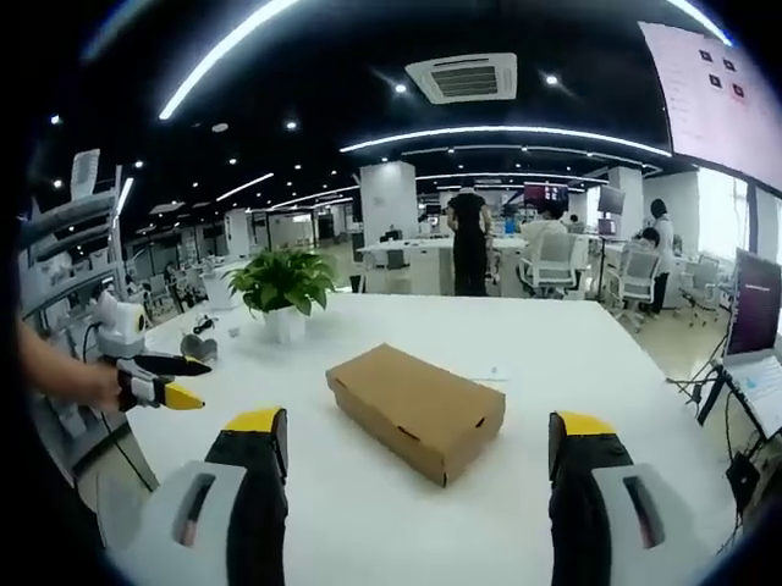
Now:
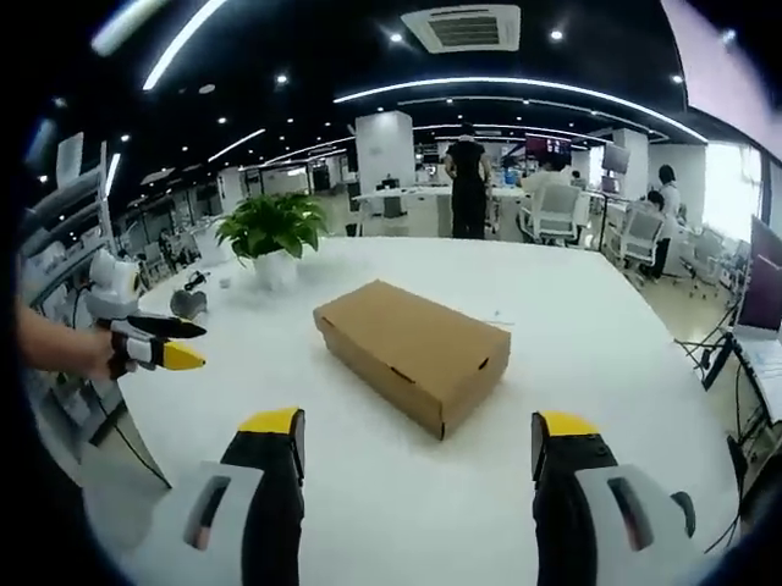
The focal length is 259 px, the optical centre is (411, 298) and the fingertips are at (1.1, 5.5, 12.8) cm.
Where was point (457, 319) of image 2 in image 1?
[458, 383]
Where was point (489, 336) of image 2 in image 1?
[485, 398]
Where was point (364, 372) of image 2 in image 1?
[373, 428]
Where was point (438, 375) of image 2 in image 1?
[441, 433]
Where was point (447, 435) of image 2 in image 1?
[449, 483]
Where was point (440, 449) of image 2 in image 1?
[442, 496]
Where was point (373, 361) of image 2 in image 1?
[381, 420]
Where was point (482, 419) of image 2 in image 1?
[481, 469]
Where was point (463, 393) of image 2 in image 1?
[463, 447]
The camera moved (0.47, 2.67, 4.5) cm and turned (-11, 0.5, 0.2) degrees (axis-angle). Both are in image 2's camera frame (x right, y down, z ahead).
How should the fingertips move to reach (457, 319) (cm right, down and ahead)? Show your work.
In image 1: (458, 383)
Lens distortion: too large to triangulate
Depth ≈ 37.6 cm
Right of the camera = (x − centre x) × depth ÷ focal length = (457 − 411) × 37.6 ÷ 259 = 6.7 cm
Down from the camera = (y − centre y) × depth ÷ focal length = (319 − 298) × 37.6 ÷ 259 = 3.0 cm
Offset = (right, down, depth) − fingertips = (6.7, 3.0, 37.6) − (1.1, 5.5, 12.8) = (5.6, -2.5, 24.8) cm
Would closing now pinch that exact spot? no
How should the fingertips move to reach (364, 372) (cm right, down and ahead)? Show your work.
In image 1: (373, 428)
Lens distortion: too large to triangulate
Depth ≈ 37.1 cm
Right of the camera ≈ -6.9 cm
Down from the camera ≈ 11.1 cm
Offset = (right, down, depth) − fingertips = (-6.9, 11.1, 37.1) − (1.1, 5.5, 12.8) = (-8.0, 5.6, 24.3) cm
Would closing now pinch that exact spot? no
